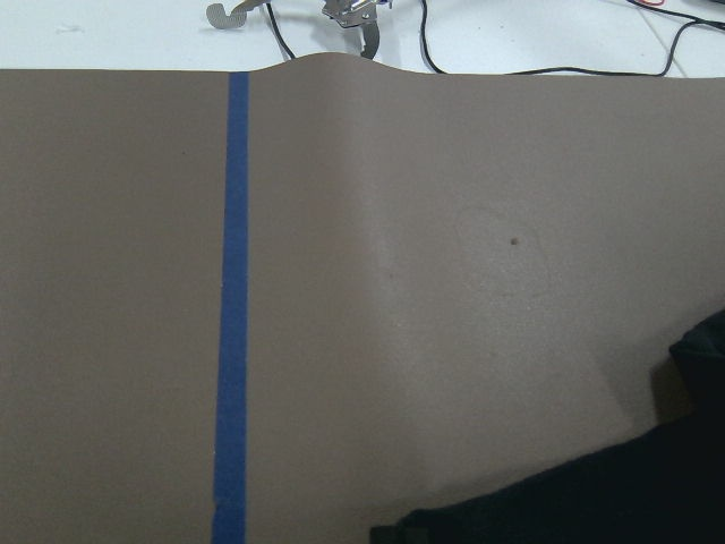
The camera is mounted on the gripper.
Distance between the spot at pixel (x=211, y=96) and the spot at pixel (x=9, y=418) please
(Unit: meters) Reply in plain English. Around 0.170m.
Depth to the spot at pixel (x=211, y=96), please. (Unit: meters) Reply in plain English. Somewhere near 0.265m.
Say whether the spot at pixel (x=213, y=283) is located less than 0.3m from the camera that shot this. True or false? true
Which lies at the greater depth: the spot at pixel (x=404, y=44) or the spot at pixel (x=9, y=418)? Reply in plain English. It's the spot at pixel (x=404, y=44).
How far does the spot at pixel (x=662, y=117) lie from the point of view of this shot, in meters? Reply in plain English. I'd estimate 0.292m.
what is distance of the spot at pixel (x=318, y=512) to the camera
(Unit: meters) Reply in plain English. 0.165m, roughly.
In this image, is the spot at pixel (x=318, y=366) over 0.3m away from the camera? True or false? false
